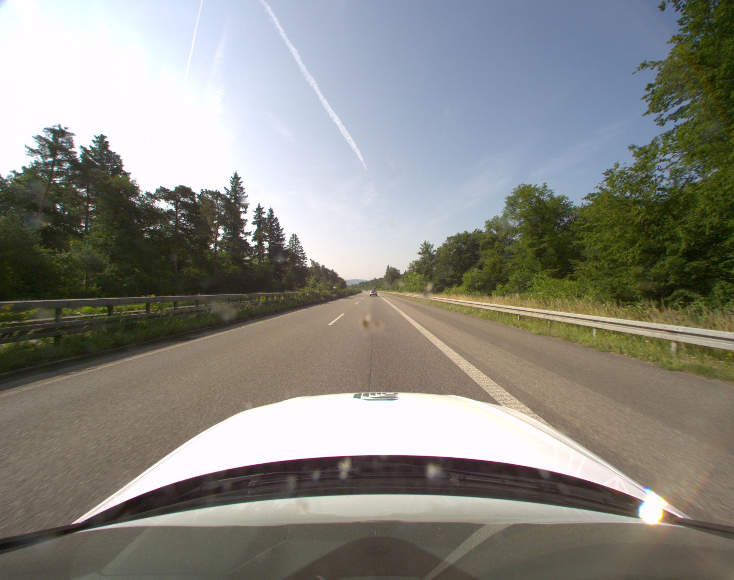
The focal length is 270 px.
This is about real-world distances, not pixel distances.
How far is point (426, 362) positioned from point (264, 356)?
381cm

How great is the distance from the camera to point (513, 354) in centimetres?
637

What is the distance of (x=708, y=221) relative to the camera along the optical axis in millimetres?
14389

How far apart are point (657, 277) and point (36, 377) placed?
83.0 ft

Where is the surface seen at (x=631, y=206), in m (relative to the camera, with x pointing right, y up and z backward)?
(19.10, 5.95, -20.22)

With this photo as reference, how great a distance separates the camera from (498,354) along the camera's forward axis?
21.1 ft

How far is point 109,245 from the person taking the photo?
37.7 metres

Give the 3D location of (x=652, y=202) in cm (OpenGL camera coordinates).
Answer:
(1752, 530, -1714)

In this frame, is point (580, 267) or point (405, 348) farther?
point (580, 267)

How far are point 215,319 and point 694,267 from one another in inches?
933

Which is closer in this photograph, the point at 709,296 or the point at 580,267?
the point at 709,296

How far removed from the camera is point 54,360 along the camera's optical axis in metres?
5.75

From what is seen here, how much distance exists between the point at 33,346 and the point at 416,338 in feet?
29.4

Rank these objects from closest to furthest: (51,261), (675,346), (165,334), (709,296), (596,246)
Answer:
(675,346) → (165,334) → (709,296) → (596,246) → (51,261)

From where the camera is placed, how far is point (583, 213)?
19546 millimetres

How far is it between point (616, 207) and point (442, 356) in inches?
781

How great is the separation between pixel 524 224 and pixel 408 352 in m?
45.6

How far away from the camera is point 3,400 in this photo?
159 inches

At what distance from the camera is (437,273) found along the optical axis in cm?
7484

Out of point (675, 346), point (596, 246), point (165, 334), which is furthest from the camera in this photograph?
point (596, 246)

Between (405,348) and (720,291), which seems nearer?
(405,348)

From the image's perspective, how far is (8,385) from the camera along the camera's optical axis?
4.73m

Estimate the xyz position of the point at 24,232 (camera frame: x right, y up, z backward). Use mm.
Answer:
(-31091, 4905, -24535)
